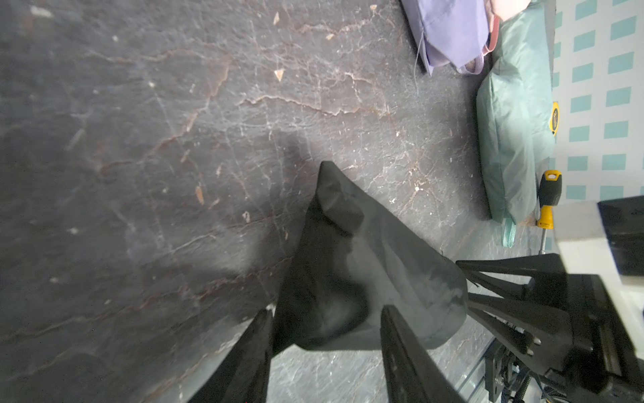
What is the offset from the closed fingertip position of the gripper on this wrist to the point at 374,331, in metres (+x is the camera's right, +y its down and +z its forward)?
(0.028, 0.021, 0.031)

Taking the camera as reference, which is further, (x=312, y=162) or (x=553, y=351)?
(x=553, y=351)

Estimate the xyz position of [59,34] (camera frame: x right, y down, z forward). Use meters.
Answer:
(-0.082, -0.047, 0.069)

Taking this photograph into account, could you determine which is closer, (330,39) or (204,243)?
(204,243)

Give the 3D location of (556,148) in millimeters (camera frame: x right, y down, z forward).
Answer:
(545, -103, 528)

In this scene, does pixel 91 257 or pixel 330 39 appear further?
pixel 330 39

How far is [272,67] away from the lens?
11.0 centimetres

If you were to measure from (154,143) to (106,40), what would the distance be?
0.109 feet

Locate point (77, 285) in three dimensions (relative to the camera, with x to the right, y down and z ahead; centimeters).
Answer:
(-8.1, 2.8, 7.4)

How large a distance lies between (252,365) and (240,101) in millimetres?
97

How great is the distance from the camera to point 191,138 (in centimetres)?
9.1

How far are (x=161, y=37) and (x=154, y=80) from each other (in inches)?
0.62

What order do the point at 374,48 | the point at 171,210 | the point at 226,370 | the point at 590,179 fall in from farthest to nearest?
the point at 590,179
the point at 374,48
the point at 171,210
the point at 226,370

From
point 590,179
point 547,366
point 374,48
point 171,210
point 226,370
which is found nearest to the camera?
point 226,370

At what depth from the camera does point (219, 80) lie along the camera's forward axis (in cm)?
9.6

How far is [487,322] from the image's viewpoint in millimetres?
202

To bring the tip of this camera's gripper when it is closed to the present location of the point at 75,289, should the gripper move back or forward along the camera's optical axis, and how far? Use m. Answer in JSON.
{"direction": "back", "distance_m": 0.022}

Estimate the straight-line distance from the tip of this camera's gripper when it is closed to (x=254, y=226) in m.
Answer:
0.052

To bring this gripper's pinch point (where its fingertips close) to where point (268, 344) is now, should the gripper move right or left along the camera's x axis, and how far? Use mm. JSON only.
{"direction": "left", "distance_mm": 22}

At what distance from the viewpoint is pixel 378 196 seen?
160 mm

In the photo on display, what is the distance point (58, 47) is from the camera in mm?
69

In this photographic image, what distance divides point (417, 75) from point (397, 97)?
0.033m

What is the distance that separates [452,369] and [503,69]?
1.019ft

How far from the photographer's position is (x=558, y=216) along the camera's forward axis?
143 mm

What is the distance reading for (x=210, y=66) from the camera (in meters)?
0.094

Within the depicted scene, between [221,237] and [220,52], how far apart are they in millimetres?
75

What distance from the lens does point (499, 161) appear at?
243mm
